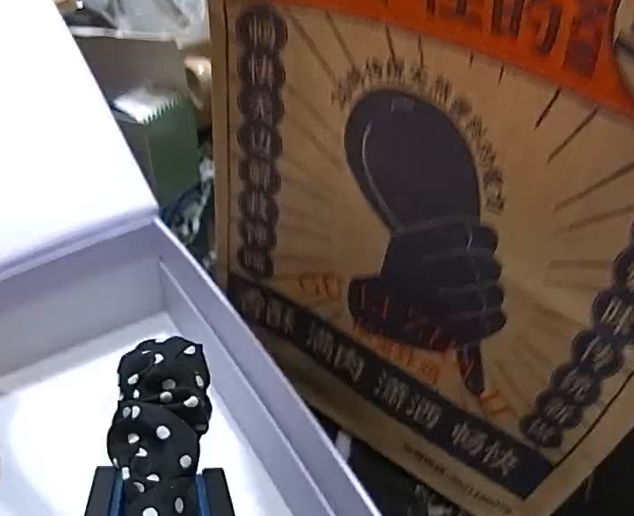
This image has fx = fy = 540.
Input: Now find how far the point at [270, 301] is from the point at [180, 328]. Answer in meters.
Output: About 0.060 m apart.
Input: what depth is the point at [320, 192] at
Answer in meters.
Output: Maybe 0.163 m.
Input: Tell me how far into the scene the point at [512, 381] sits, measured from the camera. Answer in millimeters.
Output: Roughly 150 mm.
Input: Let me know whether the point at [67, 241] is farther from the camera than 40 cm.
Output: no
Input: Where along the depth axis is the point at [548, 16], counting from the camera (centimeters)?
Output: I'd say 9.8 cm.
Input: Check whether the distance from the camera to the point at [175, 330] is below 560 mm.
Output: yes
